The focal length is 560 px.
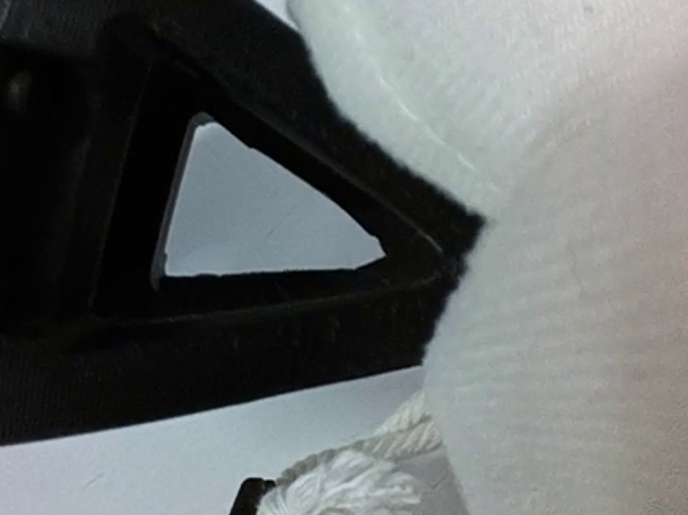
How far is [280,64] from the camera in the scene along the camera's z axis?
6.3 centimetres

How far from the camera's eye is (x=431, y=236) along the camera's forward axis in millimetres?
74

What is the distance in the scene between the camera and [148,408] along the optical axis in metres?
0.062

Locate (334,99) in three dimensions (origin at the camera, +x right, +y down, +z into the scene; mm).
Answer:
(-1, -19, 67)

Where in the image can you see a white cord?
(347, 501)

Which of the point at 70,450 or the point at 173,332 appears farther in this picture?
the point at 70,450

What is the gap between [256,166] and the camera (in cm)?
21.9

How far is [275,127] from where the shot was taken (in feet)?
0.211

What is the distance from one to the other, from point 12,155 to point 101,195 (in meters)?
0.012

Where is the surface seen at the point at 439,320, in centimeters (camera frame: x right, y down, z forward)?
(1.3, 0.9, 7.5)

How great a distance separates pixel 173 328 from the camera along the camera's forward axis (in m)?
0.062

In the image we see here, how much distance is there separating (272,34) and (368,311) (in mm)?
37

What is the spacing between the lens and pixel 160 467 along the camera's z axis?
149 mm

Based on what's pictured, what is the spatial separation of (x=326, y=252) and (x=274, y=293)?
0.108 metres

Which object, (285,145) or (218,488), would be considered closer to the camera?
(285,145)

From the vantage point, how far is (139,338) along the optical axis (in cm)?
6.0

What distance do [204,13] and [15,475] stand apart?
0.580 ft

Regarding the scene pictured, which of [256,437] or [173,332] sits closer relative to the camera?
[173,332]
